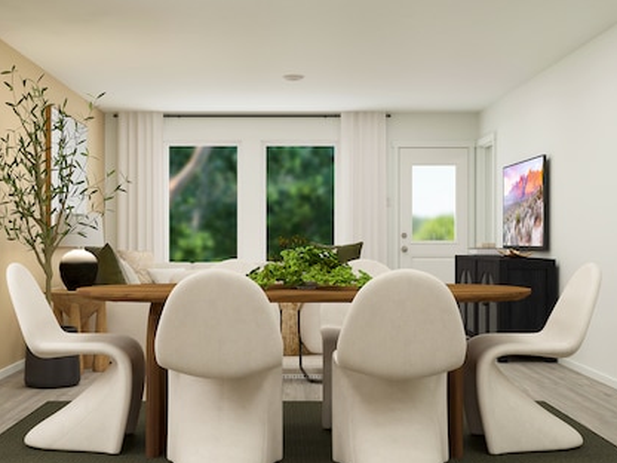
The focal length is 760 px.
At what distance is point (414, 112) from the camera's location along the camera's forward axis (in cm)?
863

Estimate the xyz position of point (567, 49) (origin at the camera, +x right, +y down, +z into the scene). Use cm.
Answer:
(197, -138, 585)

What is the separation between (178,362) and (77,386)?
249 centimetres

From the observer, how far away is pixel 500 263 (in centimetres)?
614

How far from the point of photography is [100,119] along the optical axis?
842cm

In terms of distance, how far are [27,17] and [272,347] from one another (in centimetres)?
319

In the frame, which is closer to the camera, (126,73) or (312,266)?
(312,266)

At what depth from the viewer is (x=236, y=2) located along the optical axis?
462 cm

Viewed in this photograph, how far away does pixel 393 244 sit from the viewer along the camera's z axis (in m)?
8.61

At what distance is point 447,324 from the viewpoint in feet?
9.26

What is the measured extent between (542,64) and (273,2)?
274 centimetres

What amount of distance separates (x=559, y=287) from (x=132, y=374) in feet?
12.9

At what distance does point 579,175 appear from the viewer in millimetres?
5751

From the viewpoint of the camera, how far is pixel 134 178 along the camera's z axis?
332 inches

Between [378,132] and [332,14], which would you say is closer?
[332,14]

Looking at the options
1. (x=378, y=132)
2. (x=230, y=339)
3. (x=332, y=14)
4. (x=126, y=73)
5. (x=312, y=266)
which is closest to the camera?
(x=230, y=339)

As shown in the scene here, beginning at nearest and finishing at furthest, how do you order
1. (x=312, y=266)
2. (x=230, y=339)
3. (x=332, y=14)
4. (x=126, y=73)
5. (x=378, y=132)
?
(x=230, y=339)
(x=312, y=266)
(x=332, y=14)
(x=126, y=73)
(x=378, y=132)

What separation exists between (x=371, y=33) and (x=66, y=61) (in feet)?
8.22

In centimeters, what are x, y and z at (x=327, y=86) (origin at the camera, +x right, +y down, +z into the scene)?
(17, -136, 714)

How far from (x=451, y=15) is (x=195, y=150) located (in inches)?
255

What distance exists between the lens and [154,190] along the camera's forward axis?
8441mm

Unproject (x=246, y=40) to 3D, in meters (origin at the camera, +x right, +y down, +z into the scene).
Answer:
(-0.45, -1.38, 5.49)

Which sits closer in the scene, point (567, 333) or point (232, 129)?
point (567, 333)
